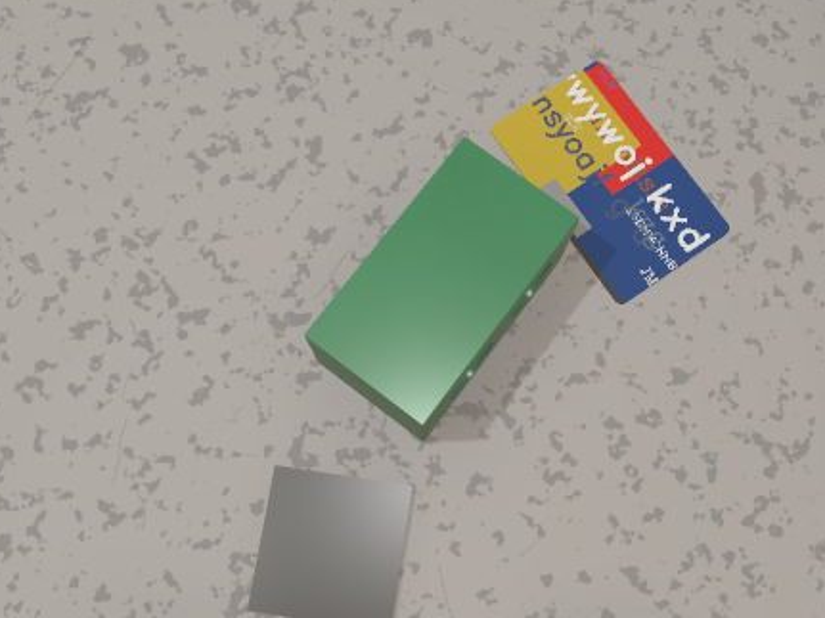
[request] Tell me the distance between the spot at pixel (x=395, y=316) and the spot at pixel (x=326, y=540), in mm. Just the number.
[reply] 86
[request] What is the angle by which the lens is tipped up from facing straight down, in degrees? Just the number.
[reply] 13
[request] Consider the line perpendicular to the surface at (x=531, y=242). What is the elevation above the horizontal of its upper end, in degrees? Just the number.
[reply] 90
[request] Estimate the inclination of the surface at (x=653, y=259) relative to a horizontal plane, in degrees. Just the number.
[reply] 0
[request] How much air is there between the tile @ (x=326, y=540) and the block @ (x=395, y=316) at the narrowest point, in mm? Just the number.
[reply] 16
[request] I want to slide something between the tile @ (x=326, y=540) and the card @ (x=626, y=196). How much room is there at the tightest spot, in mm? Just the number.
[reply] 100
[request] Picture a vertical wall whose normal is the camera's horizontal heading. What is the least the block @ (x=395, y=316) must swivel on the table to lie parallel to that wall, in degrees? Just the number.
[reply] 53
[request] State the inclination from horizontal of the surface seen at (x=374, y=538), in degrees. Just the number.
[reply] 0
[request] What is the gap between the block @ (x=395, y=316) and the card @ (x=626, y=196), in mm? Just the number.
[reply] 7
